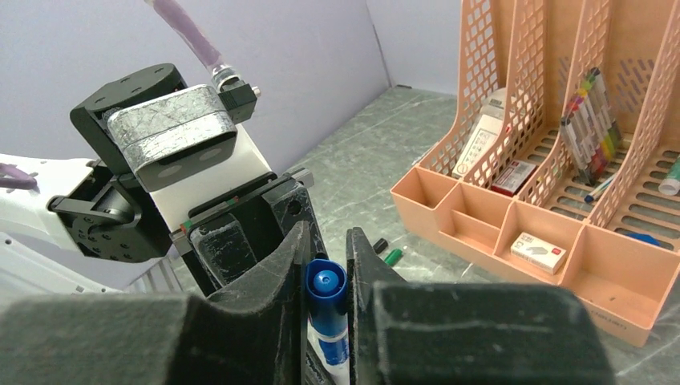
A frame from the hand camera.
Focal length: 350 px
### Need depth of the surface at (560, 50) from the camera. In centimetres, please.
Looks like 51.9 cm.

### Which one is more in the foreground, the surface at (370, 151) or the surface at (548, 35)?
The surface at (548, 35) is the nearer one.

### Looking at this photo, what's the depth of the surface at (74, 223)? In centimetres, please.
Roughly 25.6 cm.

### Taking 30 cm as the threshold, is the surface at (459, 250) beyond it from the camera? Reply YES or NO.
YES.

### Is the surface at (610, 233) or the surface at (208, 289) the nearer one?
Closer: the surface at (208, 289)

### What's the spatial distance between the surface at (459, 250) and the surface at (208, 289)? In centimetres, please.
38.5 cm or so.

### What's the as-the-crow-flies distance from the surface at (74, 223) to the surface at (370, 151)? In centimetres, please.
About 59.1 cm apart.

